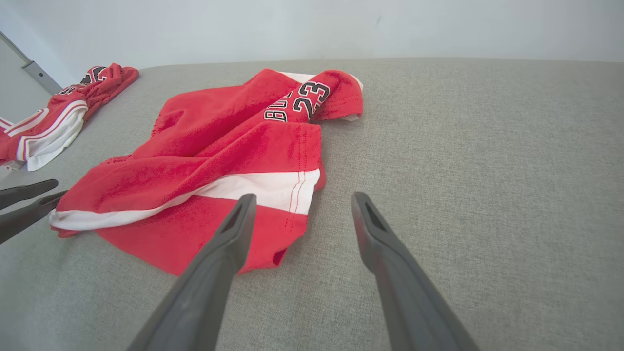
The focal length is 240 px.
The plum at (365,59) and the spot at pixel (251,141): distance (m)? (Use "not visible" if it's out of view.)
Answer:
not visible
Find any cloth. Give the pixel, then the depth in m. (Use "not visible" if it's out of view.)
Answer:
(220,146), 0.242 meters
